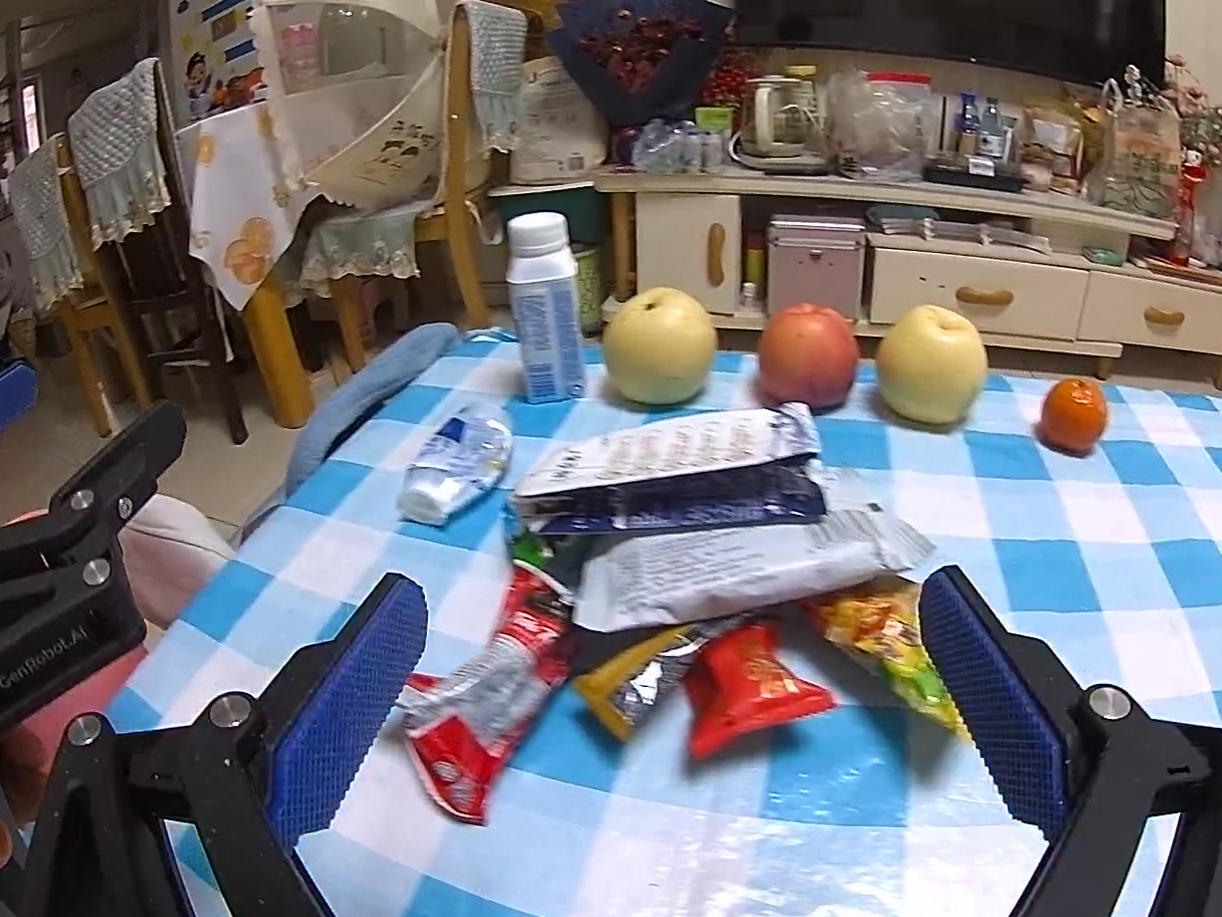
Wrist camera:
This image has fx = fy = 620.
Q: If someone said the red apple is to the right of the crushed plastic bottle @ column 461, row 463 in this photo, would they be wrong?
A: no
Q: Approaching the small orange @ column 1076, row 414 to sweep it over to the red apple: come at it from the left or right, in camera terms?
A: right
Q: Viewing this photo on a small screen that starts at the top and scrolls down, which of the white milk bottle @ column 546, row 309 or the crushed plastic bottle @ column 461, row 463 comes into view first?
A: the white milk bottle
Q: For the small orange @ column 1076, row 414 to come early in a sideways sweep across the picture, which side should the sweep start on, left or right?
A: right
